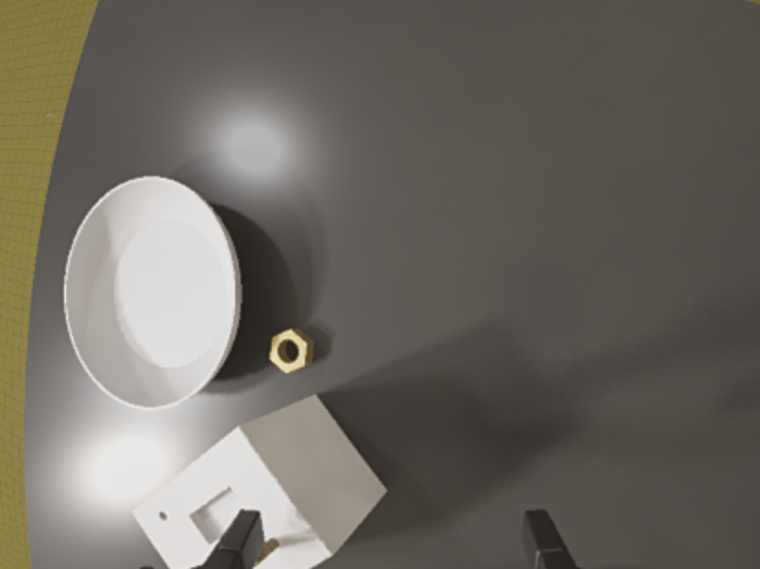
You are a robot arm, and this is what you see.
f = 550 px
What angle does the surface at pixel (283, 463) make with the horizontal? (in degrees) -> 90°.
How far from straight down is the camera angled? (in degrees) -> 16°.
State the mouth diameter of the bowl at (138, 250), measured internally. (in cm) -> 10 centimetres.
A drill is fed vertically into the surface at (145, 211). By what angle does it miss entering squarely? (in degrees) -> 36°.
